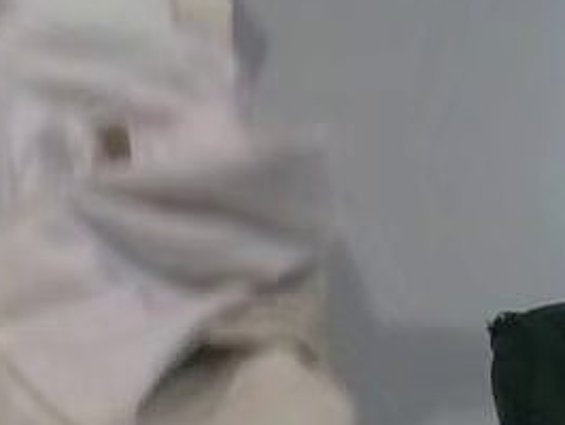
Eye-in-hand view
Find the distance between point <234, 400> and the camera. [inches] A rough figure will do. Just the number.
6

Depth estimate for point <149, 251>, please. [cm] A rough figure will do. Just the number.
18

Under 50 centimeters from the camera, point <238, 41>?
yes

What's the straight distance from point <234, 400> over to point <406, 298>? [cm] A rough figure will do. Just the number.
7

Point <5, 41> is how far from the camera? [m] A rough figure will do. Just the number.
0.26

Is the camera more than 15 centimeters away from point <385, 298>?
yes

